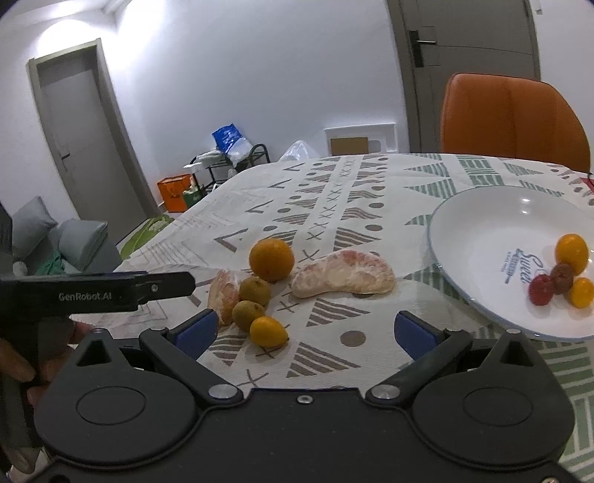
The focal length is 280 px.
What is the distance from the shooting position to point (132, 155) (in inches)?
86.73

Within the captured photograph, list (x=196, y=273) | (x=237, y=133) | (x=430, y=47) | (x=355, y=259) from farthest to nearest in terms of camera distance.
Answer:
(x=237, y=133)
(x=430, y=47)
(x=196, y=273)
(x=355, y=259)

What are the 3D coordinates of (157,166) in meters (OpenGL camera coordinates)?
(-1.472, 0.789, -2.404)

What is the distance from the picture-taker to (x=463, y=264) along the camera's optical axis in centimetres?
20.9

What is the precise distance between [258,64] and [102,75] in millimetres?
1586

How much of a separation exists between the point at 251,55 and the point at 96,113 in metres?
1.604

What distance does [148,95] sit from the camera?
1.943m

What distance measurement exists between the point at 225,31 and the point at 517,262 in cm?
209.2

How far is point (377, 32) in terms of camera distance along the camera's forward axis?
3.940ft

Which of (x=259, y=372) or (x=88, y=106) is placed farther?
(x=88, y=106)

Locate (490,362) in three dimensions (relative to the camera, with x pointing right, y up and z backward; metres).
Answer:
(0.052, -0.033, -0.060)

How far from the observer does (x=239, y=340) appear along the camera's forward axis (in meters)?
0.212

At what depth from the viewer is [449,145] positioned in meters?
0.554

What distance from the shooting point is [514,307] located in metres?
0.166

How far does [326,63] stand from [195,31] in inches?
42.07

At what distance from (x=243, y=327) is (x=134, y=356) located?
0.140m

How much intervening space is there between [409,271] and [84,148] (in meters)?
2.722

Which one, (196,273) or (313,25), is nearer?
(196,273)

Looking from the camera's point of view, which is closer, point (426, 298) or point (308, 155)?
point (426, 298)

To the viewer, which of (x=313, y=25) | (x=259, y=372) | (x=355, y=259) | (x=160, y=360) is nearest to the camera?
(x=160, y=360)

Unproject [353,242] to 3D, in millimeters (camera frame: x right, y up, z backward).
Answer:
(50, 3, -281)

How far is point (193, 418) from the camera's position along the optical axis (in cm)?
4.5

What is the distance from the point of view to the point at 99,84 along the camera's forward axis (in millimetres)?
1706
